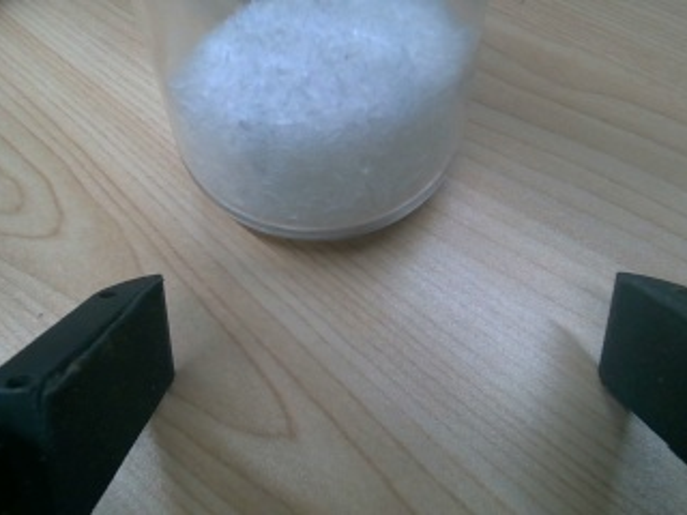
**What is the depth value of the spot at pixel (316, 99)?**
9.7 cm

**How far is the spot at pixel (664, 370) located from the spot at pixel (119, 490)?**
11.2 cm

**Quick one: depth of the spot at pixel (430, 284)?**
12.9 cm

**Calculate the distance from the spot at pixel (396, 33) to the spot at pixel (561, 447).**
10.1 cm

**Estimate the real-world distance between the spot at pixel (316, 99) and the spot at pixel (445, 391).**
7.5 cm

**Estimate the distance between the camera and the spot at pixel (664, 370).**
7.9 cm

